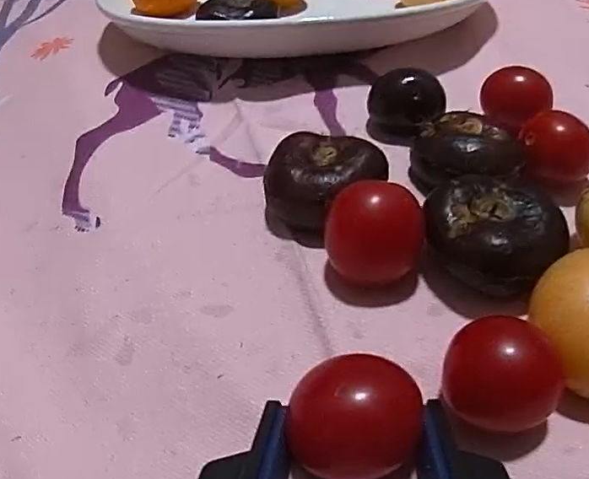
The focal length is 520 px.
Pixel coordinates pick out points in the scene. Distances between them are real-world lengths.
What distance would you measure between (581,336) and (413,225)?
0.056 m

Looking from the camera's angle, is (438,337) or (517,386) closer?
(517,386)

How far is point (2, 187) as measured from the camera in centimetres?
21.5

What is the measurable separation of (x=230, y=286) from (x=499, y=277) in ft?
0.265

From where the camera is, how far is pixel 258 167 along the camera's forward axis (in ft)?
0.667

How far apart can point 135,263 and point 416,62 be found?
17.1 cm

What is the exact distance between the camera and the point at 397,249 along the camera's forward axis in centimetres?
14.2

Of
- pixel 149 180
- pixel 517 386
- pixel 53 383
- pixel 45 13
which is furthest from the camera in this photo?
pixel 45 13

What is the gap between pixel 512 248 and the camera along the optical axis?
0.136 m

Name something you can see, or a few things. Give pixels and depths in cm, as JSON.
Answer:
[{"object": "white oval plate", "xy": [292, 34], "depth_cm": 22.0}, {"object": "pink deer tablecloth", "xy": [21, 325], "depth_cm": 15.7}]

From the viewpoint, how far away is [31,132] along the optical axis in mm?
246

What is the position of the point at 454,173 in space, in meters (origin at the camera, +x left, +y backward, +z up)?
(-0.053, -0.168, 0.023)

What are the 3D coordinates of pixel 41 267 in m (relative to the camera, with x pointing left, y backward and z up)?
(0.093, -0.175, -0.008)

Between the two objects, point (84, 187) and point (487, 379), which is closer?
point (487, 379)

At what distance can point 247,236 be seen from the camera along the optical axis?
6.94 inches

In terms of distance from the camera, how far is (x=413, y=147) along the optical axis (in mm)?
183

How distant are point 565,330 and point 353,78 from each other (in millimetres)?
164

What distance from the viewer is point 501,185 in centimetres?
15.4
